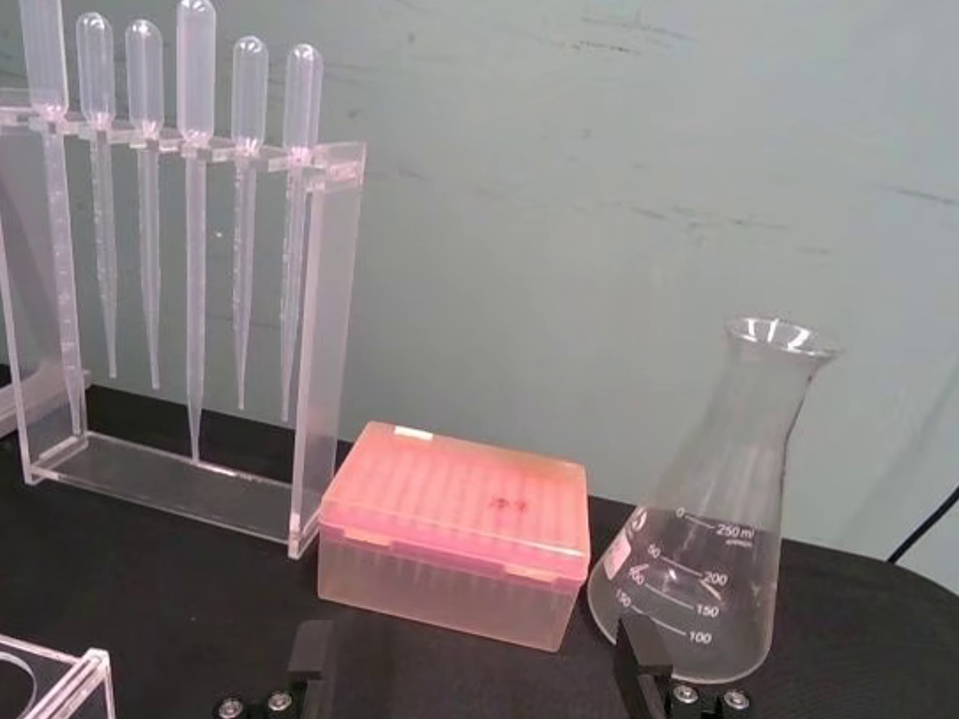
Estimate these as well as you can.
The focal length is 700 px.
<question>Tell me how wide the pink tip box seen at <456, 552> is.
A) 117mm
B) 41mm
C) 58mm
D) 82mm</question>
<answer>A</answer>
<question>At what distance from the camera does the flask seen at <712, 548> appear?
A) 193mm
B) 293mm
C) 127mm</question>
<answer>B</answer>
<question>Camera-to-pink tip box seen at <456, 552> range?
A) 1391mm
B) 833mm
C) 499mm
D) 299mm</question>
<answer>D</answer>
